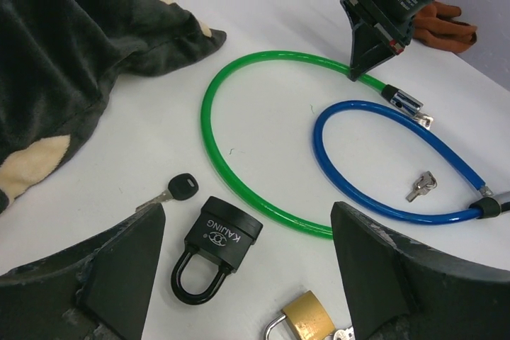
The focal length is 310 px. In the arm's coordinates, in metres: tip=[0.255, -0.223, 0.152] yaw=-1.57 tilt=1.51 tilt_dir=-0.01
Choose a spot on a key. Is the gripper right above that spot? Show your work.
Key: at (426, 182)
Where the gripper would land: (222, 284)
Error right in the picture ≈ 0.240 m
Error up in the picture ≈ 0.130 m
Picture right, in the arm's axes = (cos(yaw), sin(yaw)) = (cos(-1.57), sin(-1.57)) = (0.001, -1.000)
Picture up, in the arm's axes = (-sin(yaw), cos(yaw)) = (1.000, 0.001)
Move = error right · picture right + error up · picture up = 0.240 · (0.001, -1.000) + 0.130 · (1.000, 0.001) = (0.130, -0.240) m
Target = tip + move = (0.255, -0.223) + (0.130, -0.240) = (0.385, -0.463) m
Distance to move = √(0.130² + (-0.240)²) = 0.273 m
Lined up (within 0.02 m)? 0.273 ≥ 0.02, so no
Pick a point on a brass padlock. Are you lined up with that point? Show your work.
Brass padlock: at (309, 320)
Where the gripper would land: (222, 284)
Error right in the picture ≈ 0.073 m
Error up in the picture ≈ -0.026 m
Picture right, in the arm's axes = (cos(yaw), sin(yaw)) = (cos(-1.57), sin(-1.57)) = (0.001, -1.000)
Picture up, in the arm's axes = (-sin(yaw), cos(yaw)) = (1.000, 0.001)
Move = error right · picture right + error up · picture up = 0.073 · (0.001, -1.000) + (-0.026) · (1.000, 0.001) = (-0.026, -0.073) m
Target = tip + move = (0.255, -0.223) + (-0.026, -0.073) = (0.229, -0.296) m
Distance to move = √((-0.026)² + (-0.073)²) = 0.077 m
Lined up (within 0.02 m)? 0.077 ≥ 0.02, so no
